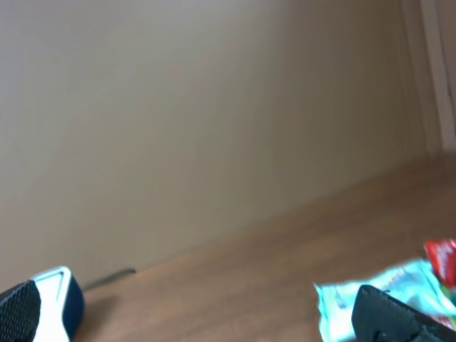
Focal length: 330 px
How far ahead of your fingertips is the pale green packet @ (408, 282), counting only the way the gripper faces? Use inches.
7.0 in
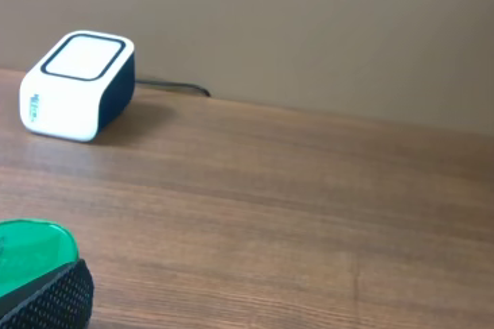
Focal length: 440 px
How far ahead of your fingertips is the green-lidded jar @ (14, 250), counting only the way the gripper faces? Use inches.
4.0 in
